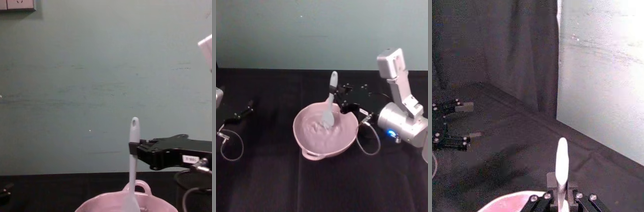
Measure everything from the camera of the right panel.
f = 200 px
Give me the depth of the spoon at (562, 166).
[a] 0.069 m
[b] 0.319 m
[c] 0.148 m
[c]
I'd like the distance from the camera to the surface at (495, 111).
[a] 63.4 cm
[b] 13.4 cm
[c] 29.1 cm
[a]
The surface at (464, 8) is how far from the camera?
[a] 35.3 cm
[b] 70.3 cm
[b]
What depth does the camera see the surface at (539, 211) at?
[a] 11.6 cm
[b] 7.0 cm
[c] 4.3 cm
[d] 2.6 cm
[a]
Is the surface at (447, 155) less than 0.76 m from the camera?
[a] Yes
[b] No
[a]
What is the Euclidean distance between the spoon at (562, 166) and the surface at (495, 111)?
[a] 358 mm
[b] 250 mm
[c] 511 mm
[c]
